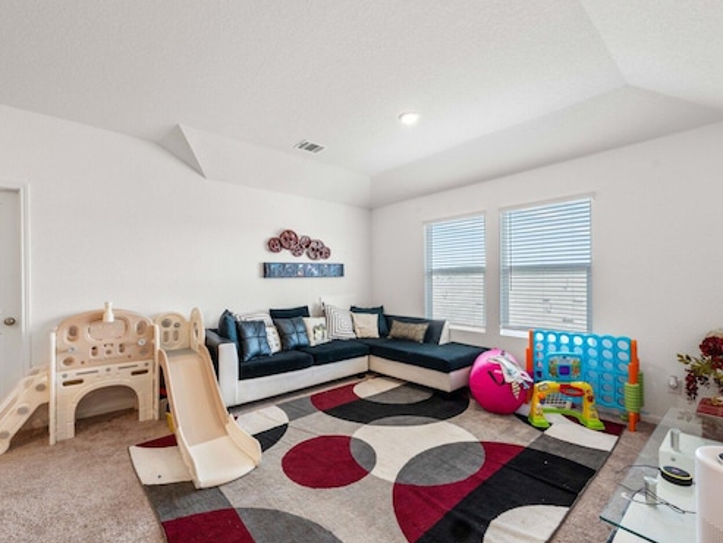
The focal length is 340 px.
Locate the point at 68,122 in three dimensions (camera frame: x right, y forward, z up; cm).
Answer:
(-265, 301, 134)

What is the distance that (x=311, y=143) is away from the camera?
3.63 metres

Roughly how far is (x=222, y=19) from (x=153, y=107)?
135 centimetres

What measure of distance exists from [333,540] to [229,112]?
313 cm

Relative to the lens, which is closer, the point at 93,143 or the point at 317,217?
the point at 93,143

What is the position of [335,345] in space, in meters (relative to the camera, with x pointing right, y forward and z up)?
(-0.33, 4.15, -0.90)

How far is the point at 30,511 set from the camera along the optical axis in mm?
1791

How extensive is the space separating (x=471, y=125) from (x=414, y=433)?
2.79 metres

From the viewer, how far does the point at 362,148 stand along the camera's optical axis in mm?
3840

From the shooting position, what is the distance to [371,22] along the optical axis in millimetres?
1945

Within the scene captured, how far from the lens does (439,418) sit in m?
3.04

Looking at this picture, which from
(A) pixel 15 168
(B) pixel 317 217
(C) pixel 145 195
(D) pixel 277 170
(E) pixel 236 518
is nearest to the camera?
(E) pixel 236 518

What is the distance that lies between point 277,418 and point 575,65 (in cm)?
354

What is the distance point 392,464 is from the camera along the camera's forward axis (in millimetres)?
2303

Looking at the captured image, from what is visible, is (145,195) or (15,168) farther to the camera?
(145,195)

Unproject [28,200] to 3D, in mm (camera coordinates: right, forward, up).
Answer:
(-2831, 2812, 601)

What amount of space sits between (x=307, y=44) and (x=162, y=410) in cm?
327

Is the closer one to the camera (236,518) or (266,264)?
(236,518)

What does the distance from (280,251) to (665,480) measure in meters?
3.99

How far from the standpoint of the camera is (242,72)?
7.82ft

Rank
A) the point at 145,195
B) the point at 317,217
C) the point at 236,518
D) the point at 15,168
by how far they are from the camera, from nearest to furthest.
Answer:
the point at 236,518 < the point at 15,168 < the point at 145,195 < the point at 317,217

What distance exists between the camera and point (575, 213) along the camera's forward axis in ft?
11.6

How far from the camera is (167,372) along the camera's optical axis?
2789 mm
